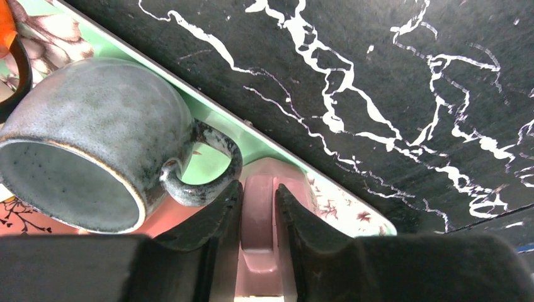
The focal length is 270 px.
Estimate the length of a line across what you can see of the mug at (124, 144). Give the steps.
True size ~ 10.9 cm
Edges: (58, 219), (174, 89)
Apparent size = sqrt((174 - 58)**2 + (219 - 89)**2) = 174 px
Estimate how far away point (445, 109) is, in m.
0.178
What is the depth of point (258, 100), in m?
0.195
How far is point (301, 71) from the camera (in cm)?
17.5
